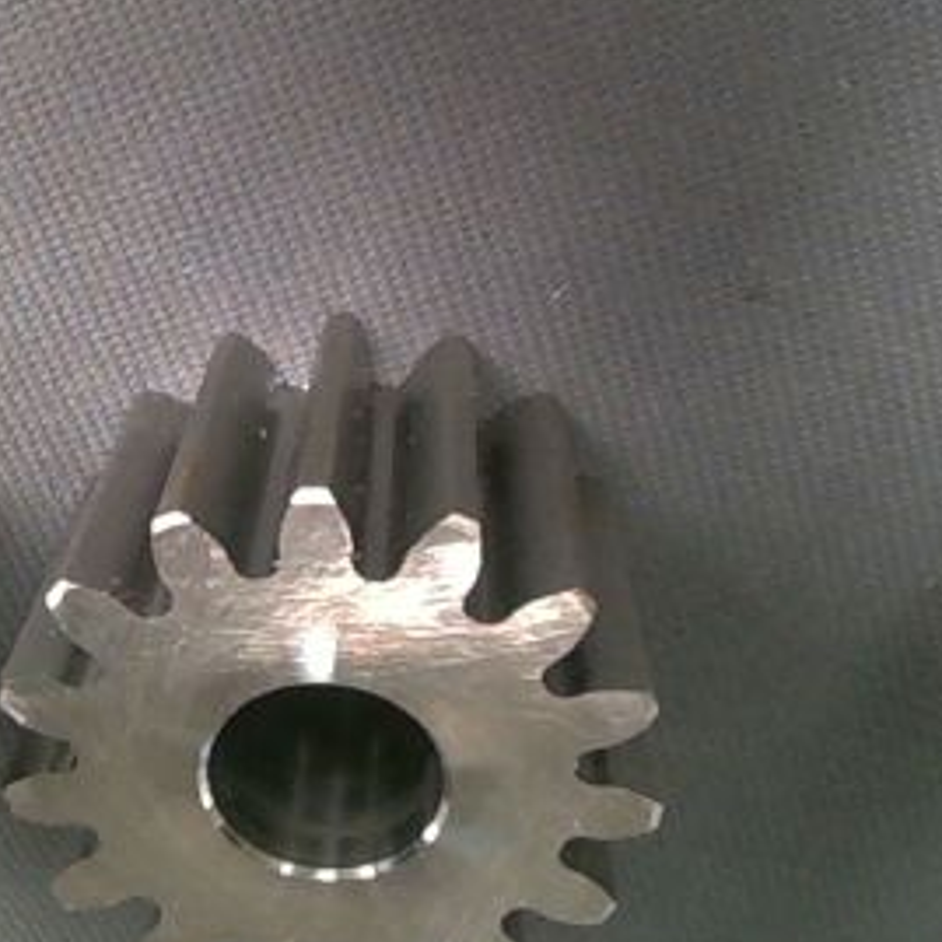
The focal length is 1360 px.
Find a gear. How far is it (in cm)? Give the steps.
Pixel: (362, 796)
Edge pixels: (29, 755), (620, 592)
Apparent span = √((620 − 29)² + (755 − 592)²) = 613 px
True span ≈ 3.9 cm
Distance from the camera = focal length × true span / apparent span = 1360 × 3.9 / 613 = 8.7 cm
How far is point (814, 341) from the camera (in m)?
0.09
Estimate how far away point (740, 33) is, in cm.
8.7
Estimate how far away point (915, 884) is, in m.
0.11
